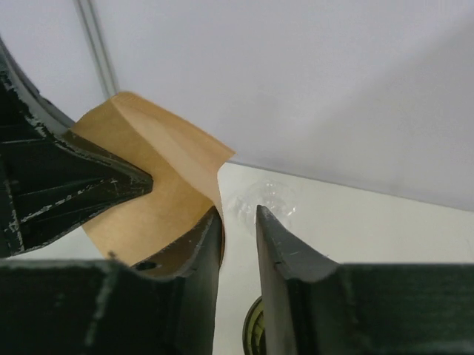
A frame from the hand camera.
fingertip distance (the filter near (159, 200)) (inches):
2.2
